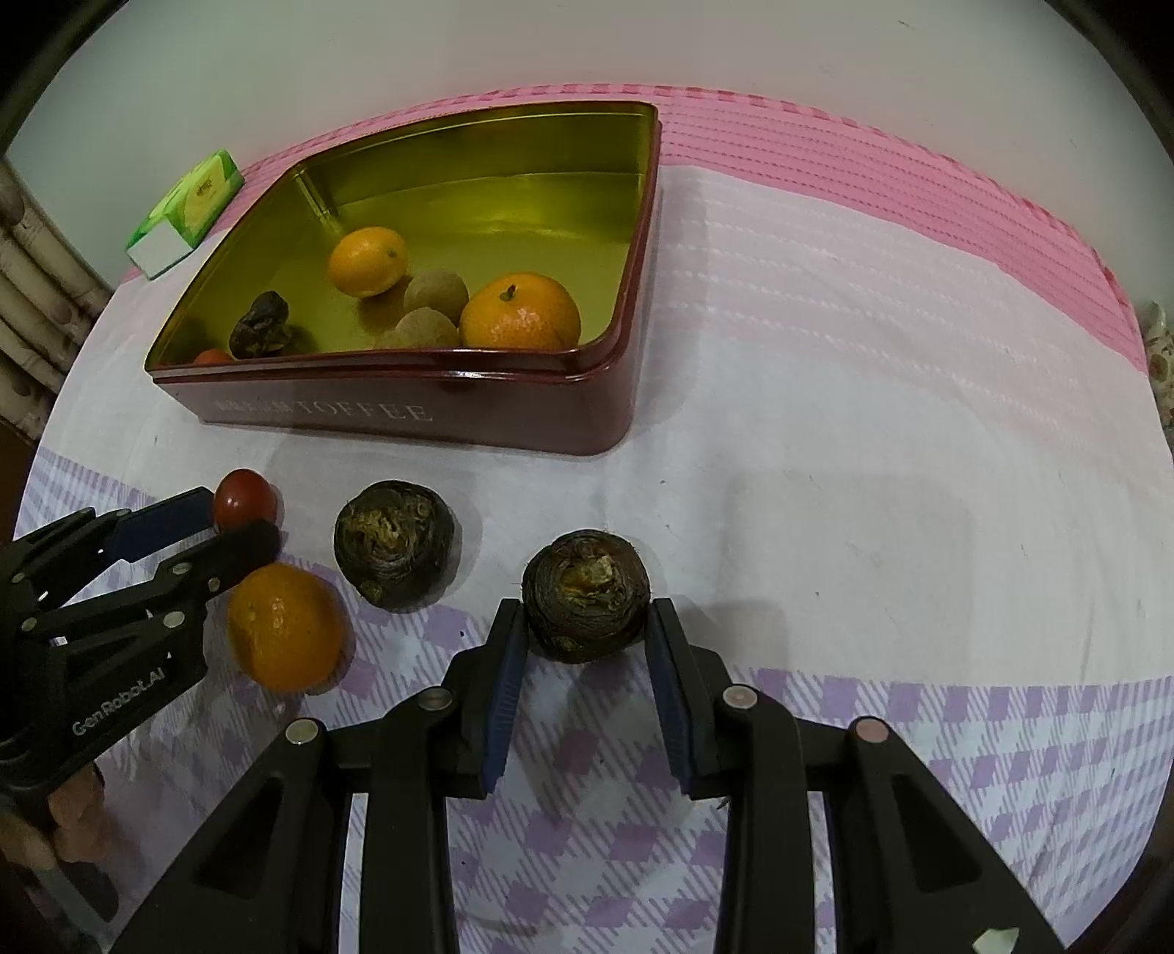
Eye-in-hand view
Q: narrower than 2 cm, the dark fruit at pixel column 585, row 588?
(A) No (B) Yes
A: A
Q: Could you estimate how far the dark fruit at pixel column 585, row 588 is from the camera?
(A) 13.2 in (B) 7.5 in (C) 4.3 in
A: C
